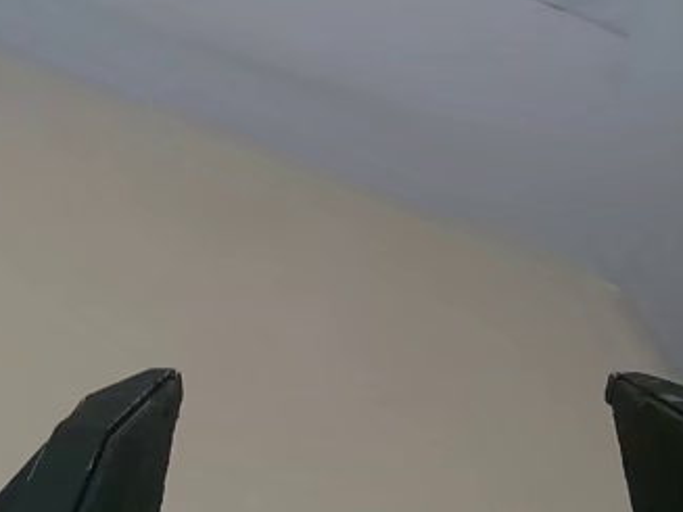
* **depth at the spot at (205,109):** 1.4 meters
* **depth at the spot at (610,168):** 1.4 meters
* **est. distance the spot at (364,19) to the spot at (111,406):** 1.3 meters
